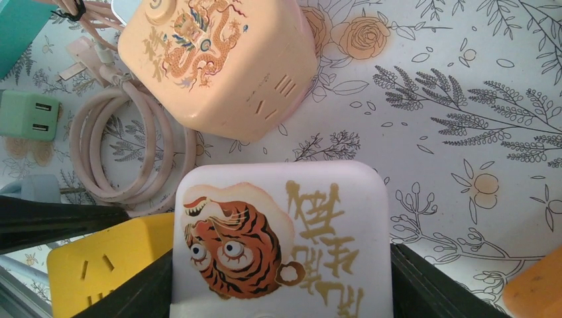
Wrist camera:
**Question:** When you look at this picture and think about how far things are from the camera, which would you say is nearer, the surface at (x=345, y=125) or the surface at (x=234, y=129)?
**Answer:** surface at (x=234, y=129)

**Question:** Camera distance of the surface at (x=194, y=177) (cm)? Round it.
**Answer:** 8

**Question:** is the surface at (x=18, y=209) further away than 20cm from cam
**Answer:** nope

